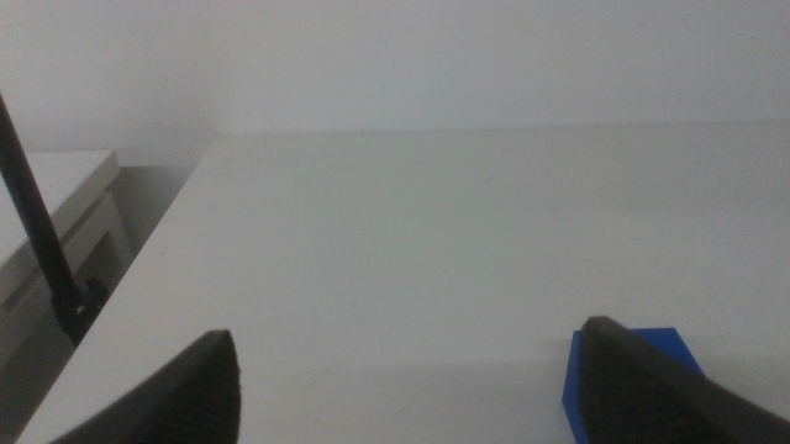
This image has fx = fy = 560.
Question: find the forward offset of the dark rod @ (37, 234) from the fingertips along the gripper's axis
(Unit: centimetres) Leave out the unit.
Answer: 27.8

Question: How far are the gripper fingertips from the blue cube @ (628, 373)? (Unit: centimetres) Leave out the unit.
Answer: 4.3

Question: In which direction and by how much should the end effector translate sideways to align with the dark rod @ (37, 234)? (Unit: centimetres) Leave out the unit. Use signs: + is right.
Answer: -26.3

